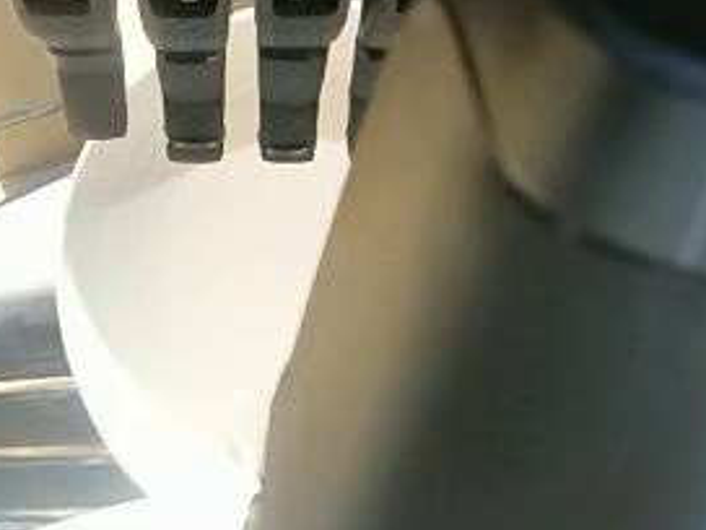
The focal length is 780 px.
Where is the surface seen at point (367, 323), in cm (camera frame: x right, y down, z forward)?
(0.1, 0.5, 6.7)

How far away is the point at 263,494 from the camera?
87mm

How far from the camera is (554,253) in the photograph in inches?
2.22

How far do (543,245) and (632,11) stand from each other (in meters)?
0.016

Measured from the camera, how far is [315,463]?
0.074 meters

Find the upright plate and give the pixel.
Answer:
(144, 310)

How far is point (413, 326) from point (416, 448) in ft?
0.034

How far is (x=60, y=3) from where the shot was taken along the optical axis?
111mm

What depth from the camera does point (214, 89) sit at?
15.7 centimetres

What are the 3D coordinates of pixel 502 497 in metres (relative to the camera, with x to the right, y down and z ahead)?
(0.012, 0.018, 0.066)

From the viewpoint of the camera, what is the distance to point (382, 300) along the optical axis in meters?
0.065

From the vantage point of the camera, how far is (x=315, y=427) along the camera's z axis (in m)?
0.074

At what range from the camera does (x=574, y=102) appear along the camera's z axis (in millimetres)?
53

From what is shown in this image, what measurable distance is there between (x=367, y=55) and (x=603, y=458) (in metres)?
0.081

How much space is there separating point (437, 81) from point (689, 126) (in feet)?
0.057
